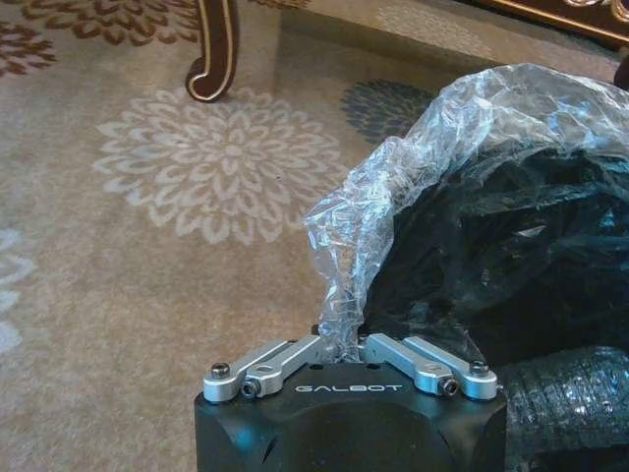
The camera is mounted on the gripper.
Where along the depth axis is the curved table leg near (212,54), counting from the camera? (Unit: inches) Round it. Approx. 29 inches
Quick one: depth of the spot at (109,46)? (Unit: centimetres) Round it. Approx. 84 centimetres
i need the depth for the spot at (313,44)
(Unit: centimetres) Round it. Approx. 110 centimetres
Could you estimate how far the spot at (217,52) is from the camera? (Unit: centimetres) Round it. Approx. 73 centimetres
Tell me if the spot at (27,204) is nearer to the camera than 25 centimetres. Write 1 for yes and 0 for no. 0
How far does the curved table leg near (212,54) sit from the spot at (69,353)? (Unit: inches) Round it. Approx. 23 inches
